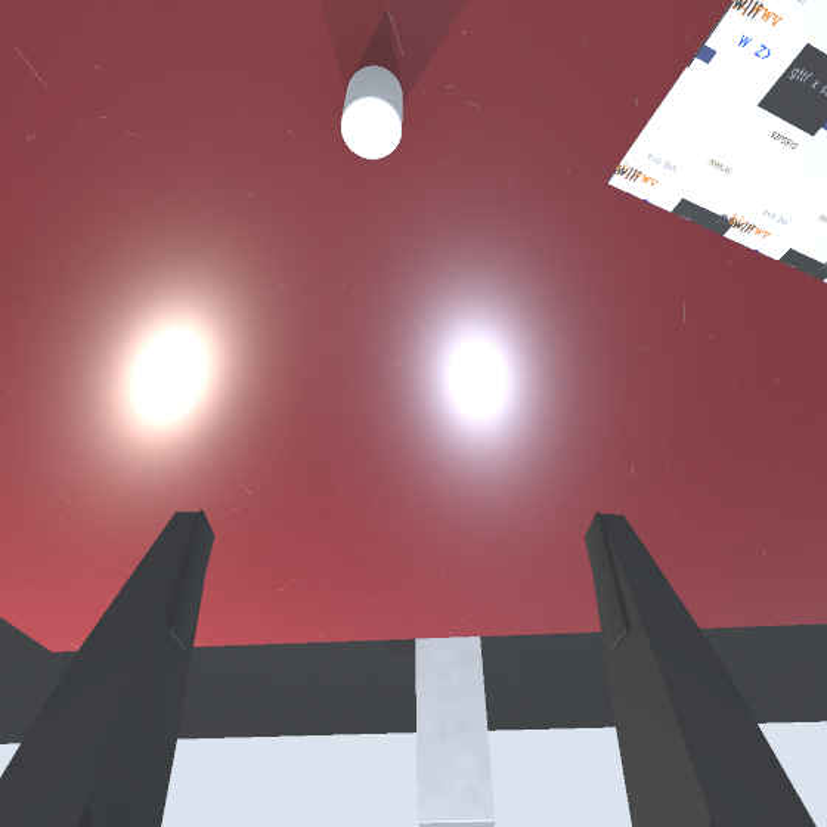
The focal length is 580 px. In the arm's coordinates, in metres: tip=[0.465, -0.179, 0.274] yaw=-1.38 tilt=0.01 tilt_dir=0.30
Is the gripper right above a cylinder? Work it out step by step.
Cylinder: at (372, 112)
Where the gripper would land: (405, 101)
Gap right in the image ≈ -0.014 m
Gap up in the image ≈ 0.010 m
Image right, in the arm's axes = (cos(yaw), sin(yaw)) = (cos(-1.38), sin(-1.38)) = (0.190, -0.982)
Image up, in the arm's axes = (-sin(yaw), cos(yaw)) = (0.982, 0.190)
Move = gap right × image right + gap up × image up = -0.014 × (0.190, -0.982) + 0.010 × (0.982, 0.190) = (0.007, 0.016) m
Goal = tip + move = (0.465, -0.179) + (0.007, 0.016) = (0.472, -0.163) m
Distance to move = √(0.007² + 0.016²) = 0.017 m
Lined up (within 0.02 m)? 0.017 < 0.02, so yes
